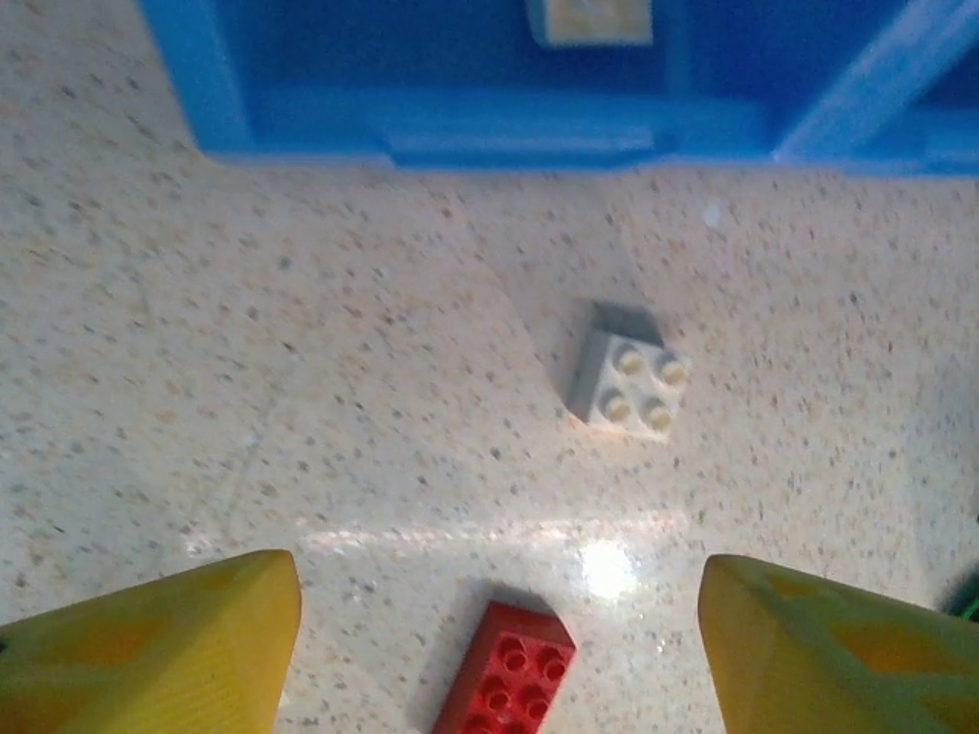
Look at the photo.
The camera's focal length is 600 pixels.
**Question:** With the gripper camera view in mind, would the square cream brick at (630,387) be narrower than 1in?
**Answer:** no

**Question:** Judging by the image, which way, down or up, should the square cream brick at (630,387) go to reach the red brick at (505,690)?
**Answer:** down

